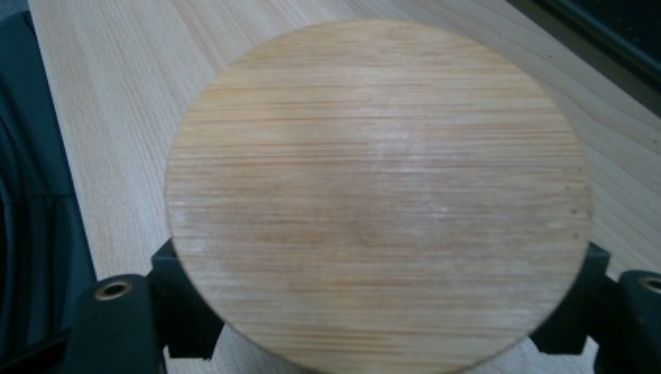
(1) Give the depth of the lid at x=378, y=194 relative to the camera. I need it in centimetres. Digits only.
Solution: 5.5
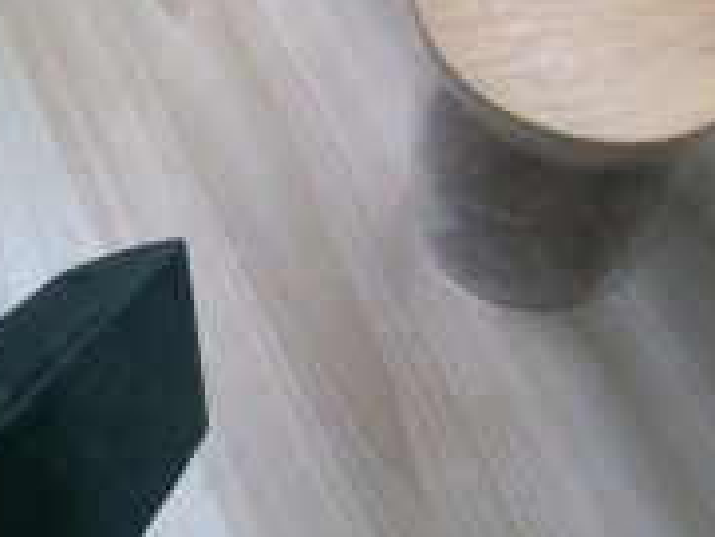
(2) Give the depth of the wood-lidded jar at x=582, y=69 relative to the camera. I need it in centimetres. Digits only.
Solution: 13.8
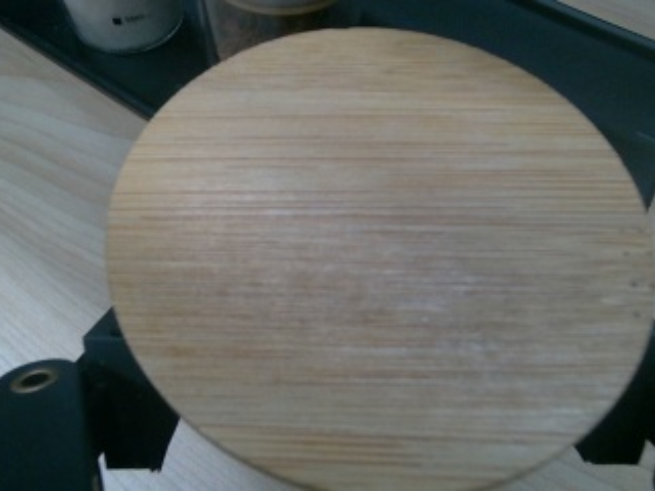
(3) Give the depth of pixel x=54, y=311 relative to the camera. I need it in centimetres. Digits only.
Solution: 18.5
